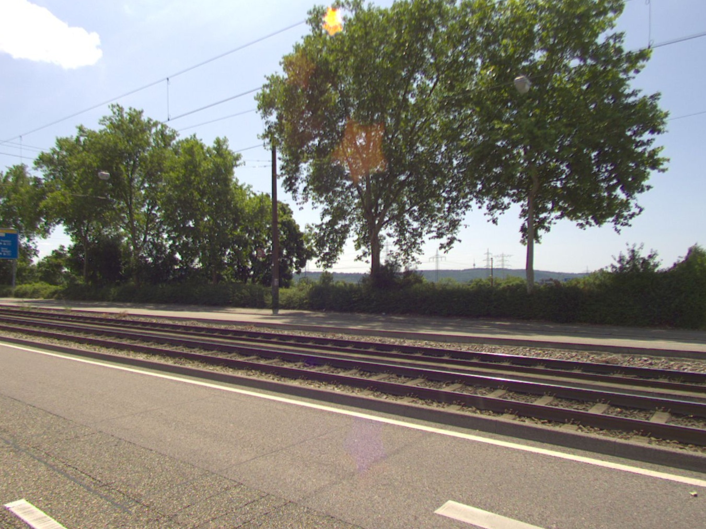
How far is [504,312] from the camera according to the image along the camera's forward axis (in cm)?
2560

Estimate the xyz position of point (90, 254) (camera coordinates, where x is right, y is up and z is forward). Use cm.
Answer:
(-2616, 99, 4968)

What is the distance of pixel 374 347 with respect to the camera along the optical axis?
42.7 feet

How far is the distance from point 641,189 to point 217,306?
26417 millimetres

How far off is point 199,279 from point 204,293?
13.2 ft

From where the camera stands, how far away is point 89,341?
12.7 meters

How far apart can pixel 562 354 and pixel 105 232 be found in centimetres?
4650

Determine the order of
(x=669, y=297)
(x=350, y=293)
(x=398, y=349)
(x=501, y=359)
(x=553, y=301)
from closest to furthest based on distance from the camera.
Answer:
(x=501, y=359) < (x=398, y=349) < (x=669, y=297) < (x=553, y=301) < (x=350, y=293)

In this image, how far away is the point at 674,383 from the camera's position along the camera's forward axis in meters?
8.20

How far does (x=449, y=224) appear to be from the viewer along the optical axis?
3000 cm

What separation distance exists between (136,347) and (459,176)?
2234cm

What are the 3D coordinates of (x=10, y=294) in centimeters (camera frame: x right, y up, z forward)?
(-4065, -344, 5824)

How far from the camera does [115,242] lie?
48.8 meters

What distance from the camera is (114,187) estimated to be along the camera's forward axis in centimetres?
4156

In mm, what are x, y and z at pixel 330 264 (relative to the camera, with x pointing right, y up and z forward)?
(-1513, -8, 33640)

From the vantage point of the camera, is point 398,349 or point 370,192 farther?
point 370,192

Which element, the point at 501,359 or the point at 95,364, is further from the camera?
the point at 501,359

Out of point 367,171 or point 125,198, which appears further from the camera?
point 125,198

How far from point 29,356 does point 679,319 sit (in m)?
22.8

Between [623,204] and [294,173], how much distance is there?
59.0ft

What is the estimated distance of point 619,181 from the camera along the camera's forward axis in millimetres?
23885

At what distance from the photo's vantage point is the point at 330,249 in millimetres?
33514

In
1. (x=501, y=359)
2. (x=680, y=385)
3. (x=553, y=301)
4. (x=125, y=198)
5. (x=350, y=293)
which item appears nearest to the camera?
(x=680, y=385)
